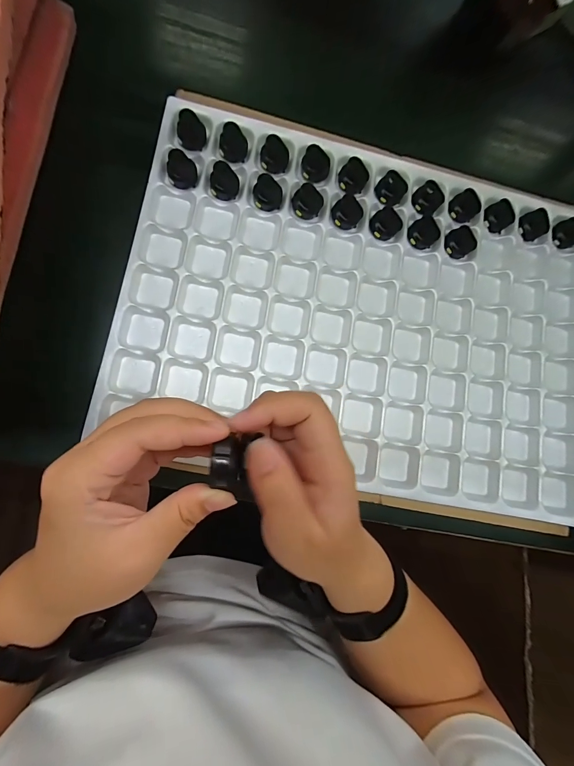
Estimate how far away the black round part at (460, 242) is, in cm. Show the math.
Edge pixels: (444, 250), (474, 235)
True size ≈ 3.6 cm
Apparent size = √((474 − 444)² + (250 − 235)²) = 34 px
Focal length ≈ 340 px
Distance from the camera = focal length × true size ÷ apparent size = 340 × 3.6 ÷ 34 = 36.0 cm
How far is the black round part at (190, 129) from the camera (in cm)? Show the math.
Edge pixels: (191, 110), (191, 151)
True size ≈ 4.1 cm
Apparent size = 151 − 110 = 41 px
Distance from the camera = focal length × true size ÷ apparent size = 340 × 4.1 ÷ 41 = 34.0 cm
